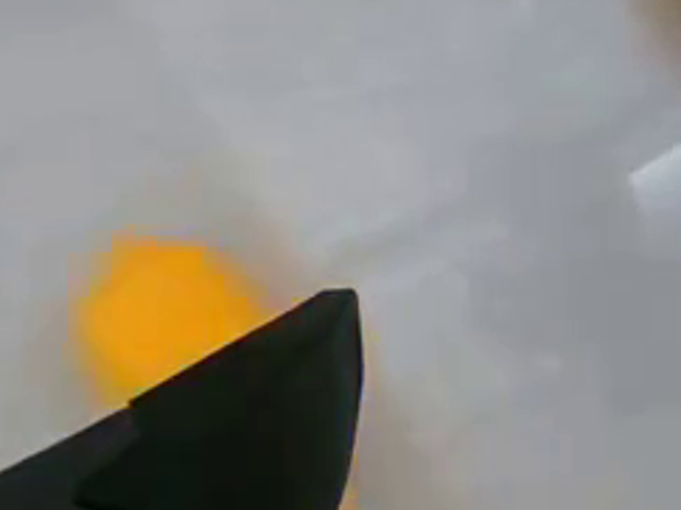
I want to know how far point (163, 264) is from the camera. Measure in centimeters. Answer in JSON.
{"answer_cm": 24.2}

Give me the range from the camera to point (343, 374). Measure in centimeters. Answer in JSON.
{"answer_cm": 10.1}

Along the viewing direction, how far away is point (147, 121)? Measure in centimeters. Answer in JSON.
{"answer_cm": 30.2}

Tell me how far into the scene point (640, 301) sits, measured from the camera. Measure in centimeters. Answer in JSON.
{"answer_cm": 30.8}

Any idea how far point (222, 245) is from point (163, 264)? Measure in centimeters. Answer in JSON.
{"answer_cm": 5.5}

Looking at this photo, what's the depth of point (222, 245)? Measure in centimeters. Answer in JSON.
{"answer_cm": 29.6}

what depth is point (477, 278) at
Measure in centimeters. Answer in JSON.
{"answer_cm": 30.3}

